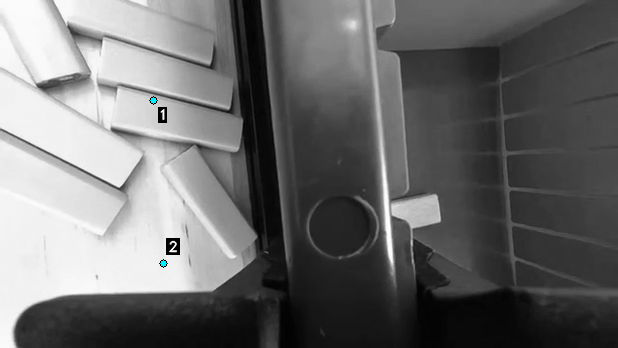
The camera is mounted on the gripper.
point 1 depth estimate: 17.2 cm
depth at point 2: 17.9 cm
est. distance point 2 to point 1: 9.2 cm
